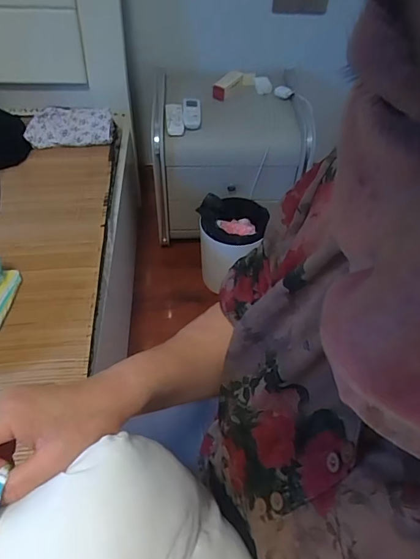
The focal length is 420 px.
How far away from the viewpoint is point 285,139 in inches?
51.50

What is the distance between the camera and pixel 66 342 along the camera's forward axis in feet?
2.622

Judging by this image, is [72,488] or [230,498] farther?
[230,498]

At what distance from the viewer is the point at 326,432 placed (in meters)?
0.288

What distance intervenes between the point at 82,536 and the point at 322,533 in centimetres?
15.8

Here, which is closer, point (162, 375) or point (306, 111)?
point (162, 375)

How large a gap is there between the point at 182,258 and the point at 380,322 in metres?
1.230

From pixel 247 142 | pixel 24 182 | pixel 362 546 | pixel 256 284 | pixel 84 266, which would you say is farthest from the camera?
pixel 247 142

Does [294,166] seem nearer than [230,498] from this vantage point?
No

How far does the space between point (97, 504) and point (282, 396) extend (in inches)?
5.85

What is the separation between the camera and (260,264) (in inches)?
14.72

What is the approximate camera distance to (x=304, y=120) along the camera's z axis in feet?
4.279

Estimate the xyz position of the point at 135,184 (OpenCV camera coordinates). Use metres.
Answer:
(-0.288, -0.369, 1.615)

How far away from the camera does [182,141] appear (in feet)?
4.057

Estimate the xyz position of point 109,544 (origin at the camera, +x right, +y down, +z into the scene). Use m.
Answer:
(-0.061, 0.162, 0.255)

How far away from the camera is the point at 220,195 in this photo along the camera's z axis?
1329mm

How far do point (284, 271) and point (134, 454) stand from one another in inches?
6.70

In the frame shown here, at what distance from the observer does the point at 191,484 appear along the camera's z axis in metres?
0.334

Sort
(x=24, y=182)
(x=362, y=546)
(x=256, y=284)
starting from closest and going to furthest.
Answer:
(x=362, y=546) < (x=256, y=284) < (x=24, y=182)

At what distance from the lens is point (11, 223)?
1018 millimetres

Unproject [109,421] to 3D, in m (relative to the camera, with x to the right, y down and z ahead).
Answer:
(-0.071, 0.100, 0.294)

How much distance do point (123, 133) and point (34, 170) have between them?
14.20 inches

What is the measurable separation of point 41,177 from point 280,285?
1.008m
